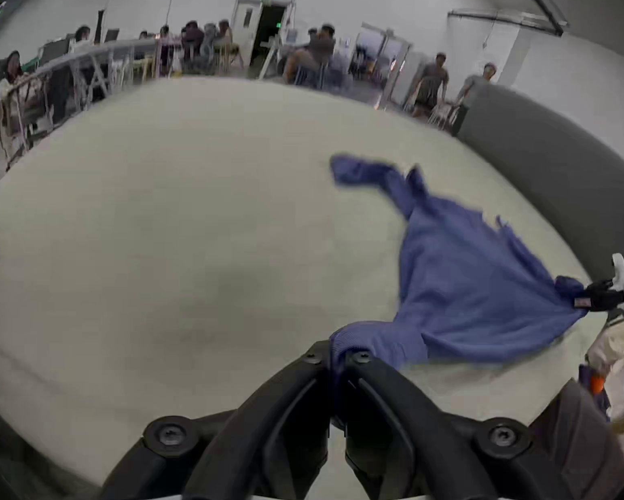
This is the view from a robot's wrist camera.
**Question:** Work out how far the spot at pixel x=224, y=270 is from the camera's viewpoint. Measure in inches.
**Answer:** Approximately 8.6 inches

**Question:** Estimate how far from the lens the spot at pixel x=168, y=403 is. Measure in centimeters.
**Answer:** Approximately 12.4 centimeters

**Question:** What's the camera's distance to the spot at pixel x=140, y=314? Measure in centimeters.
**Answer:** Approximately 16.3 centimeters

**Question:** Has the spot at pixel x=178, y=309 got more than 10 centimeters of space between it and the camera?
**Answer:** Yes

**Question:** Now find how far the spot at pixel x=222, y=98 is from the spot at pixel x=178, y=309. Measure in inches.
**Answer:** Approximately 30.1 inches

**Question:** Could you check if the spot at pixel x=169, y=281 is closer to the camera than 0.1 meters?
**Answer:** No

